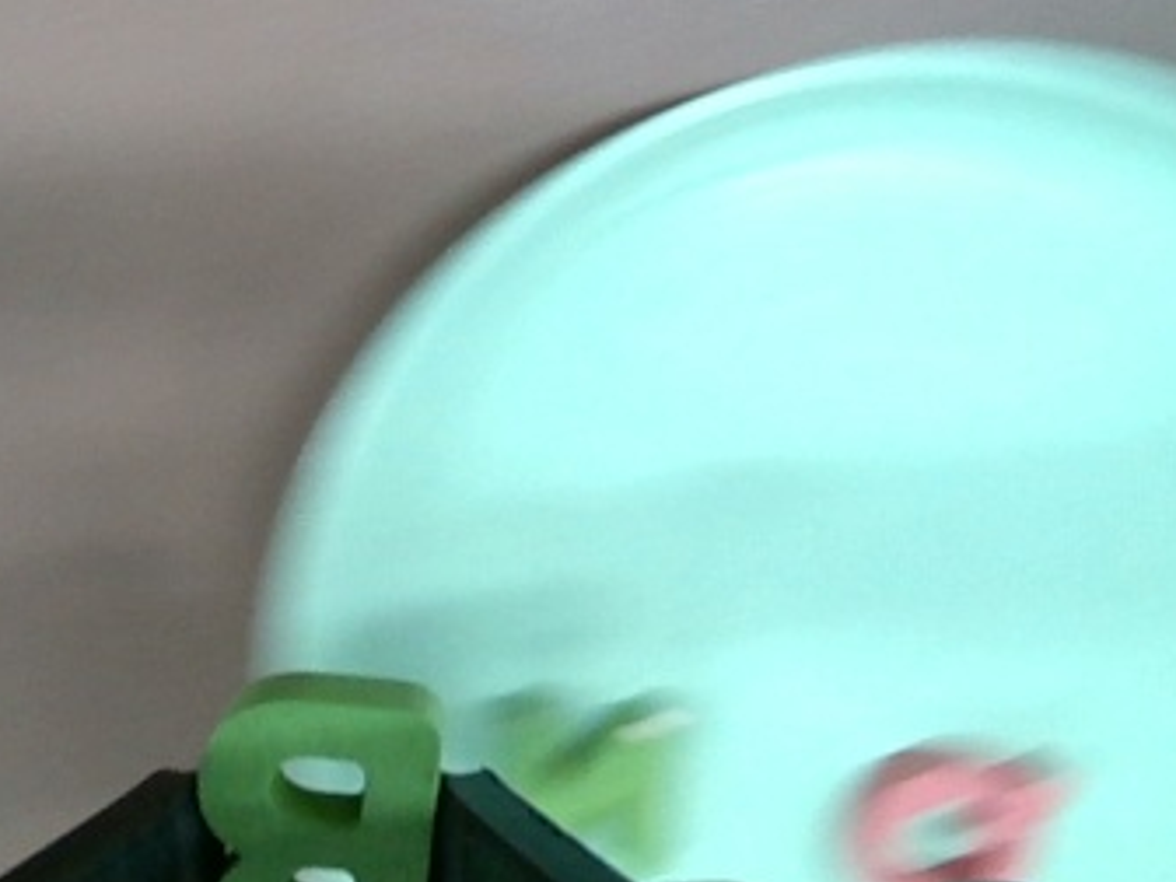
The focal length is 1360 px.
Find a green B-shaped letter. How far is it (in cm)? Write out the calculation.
Pixel: (320, 775)
Endpoints: (207, 821), (427, 838)
Apparent span = √((427 - 207)² + (838 - 821)²) = 221 px
True span ≈ 2.3 cm
Distance from the camera = focal length · true span / apparent span = 1360 · 2.3 / 221 = 14.2 cm
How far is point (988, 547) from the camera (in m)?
0.229
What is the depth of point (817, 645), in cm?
23.2
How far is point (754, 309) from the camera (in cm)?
22.1
